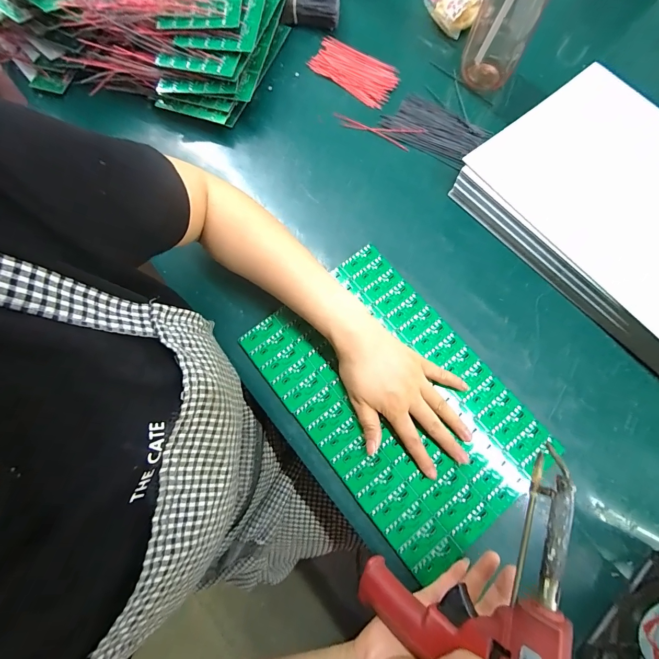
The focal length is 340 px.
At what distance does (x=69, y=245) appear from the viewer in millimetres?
194

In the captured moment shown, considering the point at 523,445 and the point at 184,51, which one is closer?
the point at 523,445

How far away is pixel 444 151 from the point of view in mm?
435

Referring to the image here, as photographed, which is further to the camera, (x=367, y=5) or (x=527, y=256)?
(x=367, y=5)

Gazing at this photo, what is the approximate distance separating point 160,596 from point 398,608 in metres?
0.184

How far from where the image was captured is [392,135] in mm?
448

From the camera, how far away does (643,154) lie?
429 mm

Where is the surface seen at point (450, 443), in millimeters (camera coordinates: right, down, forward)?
(118, 112, 328)

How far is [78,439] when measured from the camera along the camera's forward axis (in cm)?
19.2

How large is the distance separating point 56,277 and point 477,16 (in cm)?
65.0

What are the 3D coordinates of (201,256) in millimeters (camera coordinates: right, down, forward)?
(-153, -87, 402)

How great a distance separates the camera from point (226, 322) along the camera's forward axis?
38.9cm

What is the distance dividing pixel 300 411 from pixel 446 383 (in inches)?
6.00

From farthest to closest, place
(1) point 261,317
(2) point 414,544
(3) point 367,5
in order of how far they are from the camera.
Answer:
1. (3) point 367,5
2. (1) point 261,317
3. (2) point 414,544

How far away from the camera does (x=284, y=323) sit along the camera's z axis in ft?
1.237

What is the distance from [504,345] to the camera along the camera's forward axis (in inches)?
14.57

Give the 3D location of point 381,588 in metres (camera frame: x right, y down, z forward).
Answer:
(0.044, 0.222, 0.288)

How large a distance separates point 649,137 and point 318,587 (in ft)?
3.921

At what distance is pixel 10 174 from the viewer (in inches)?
6.42

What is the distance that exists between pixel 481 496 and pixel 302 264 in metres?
0.287

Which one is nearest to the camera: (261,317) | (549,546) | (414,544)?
(549,546)

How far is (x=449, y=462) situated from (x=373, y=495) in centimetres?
8.3

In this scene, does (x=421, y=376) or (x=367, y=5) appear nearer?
(x=421, y=376)
